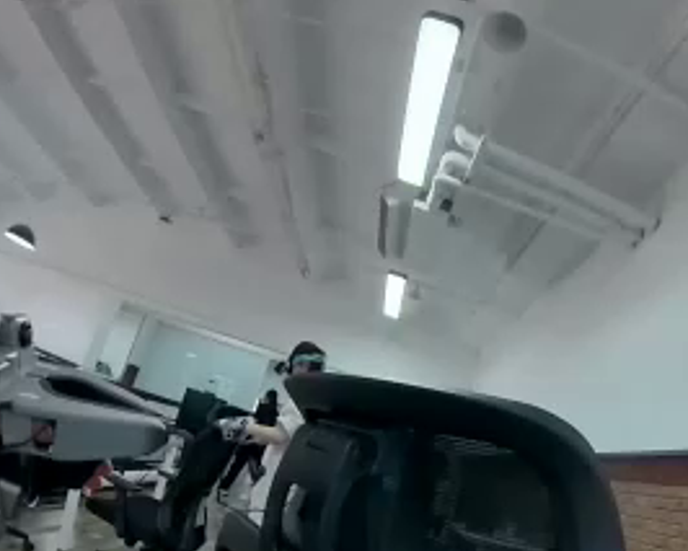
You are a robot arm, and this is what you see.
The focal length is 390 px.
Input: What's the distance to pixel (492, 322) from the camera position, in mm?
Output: That's 3836 mm.
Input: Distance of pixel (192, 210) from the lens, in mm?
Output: 4844 mm or so.
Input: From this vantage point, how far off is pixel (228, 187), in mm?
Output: Pixel (228, 187) sits about 4284 mm away.
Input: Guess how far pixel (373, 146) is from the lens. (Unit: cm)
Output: Pixel (373, 146) sits about 300.0 cm away.
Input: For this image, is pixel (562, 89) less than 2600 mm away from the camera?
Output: yes
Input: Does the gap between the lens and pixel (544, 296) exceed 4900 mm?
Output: no
